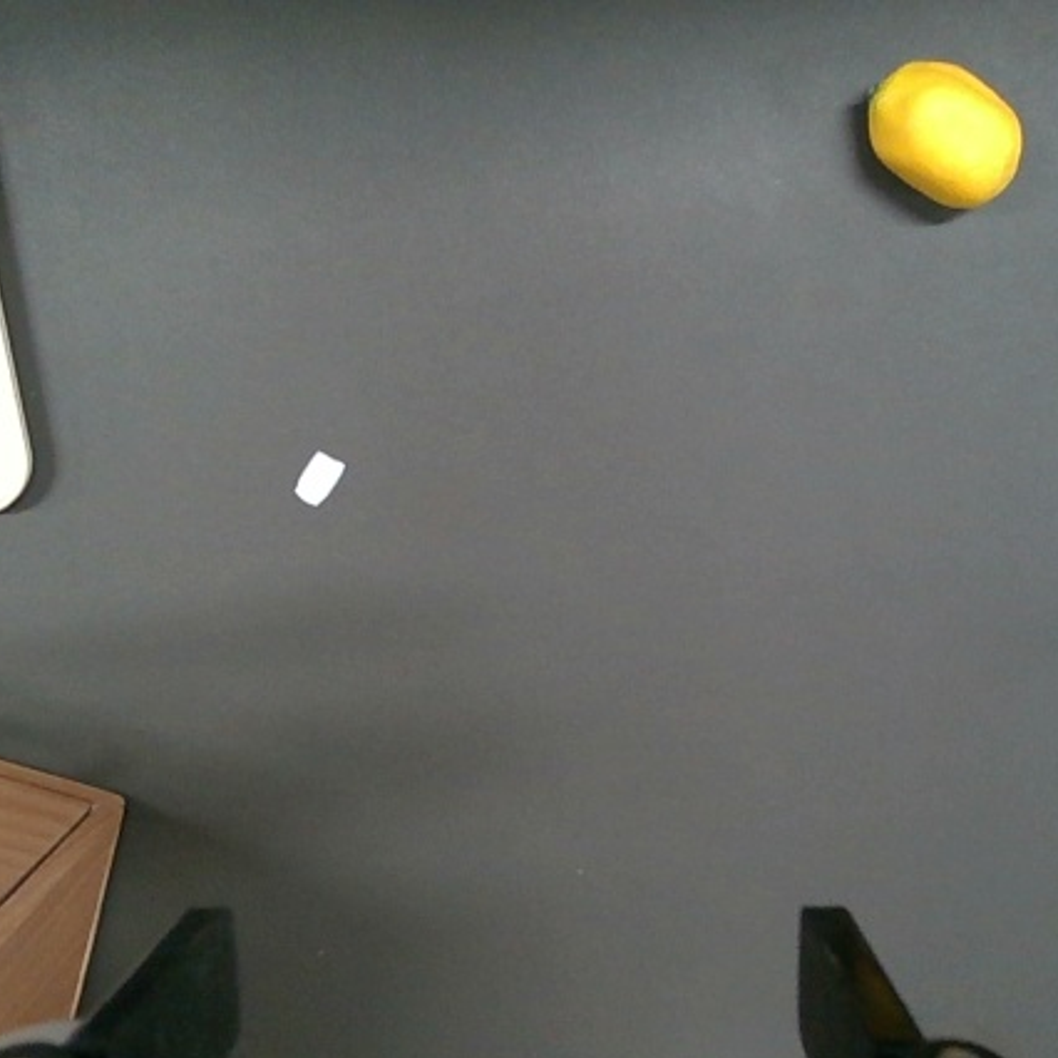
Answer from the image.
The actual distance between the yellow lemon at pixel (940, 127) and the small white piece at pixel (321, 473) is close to 360mm.
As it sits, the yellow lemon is 45mm tall.
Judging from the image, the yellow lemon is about 79mm long.
